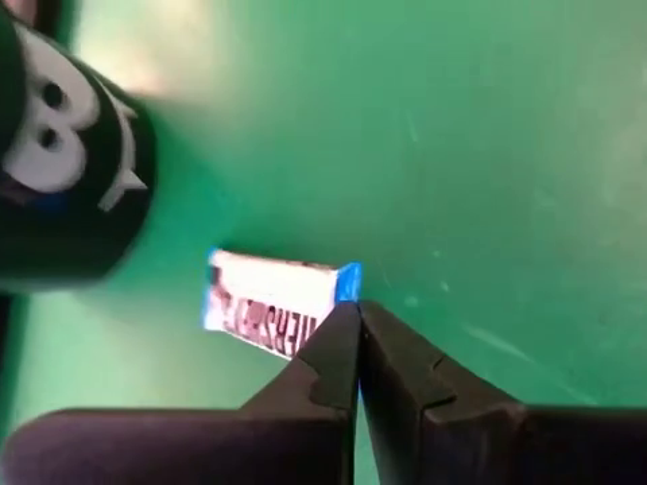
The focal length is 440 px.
- How far from the point at x=69, y=336 is the point at x=538, y=100?
(A) 13.9 centimetres
(B) 23.4 centimetres
- B
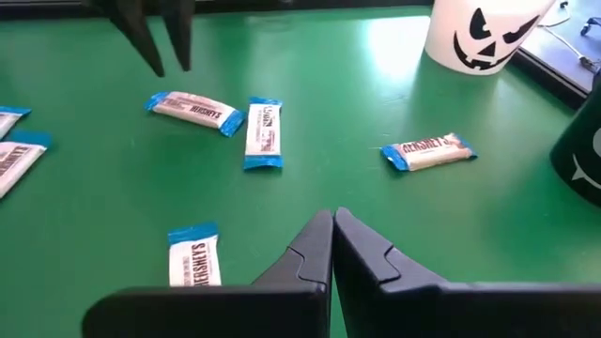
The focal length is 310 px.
- How far from the point at x=46, y=161 is the point at x=177, y=284?
(A) 4.8 centimetres
(B) 16.7 centimetres
(C) 31.2 centimetres
(D) 8.9 centimetres
- B
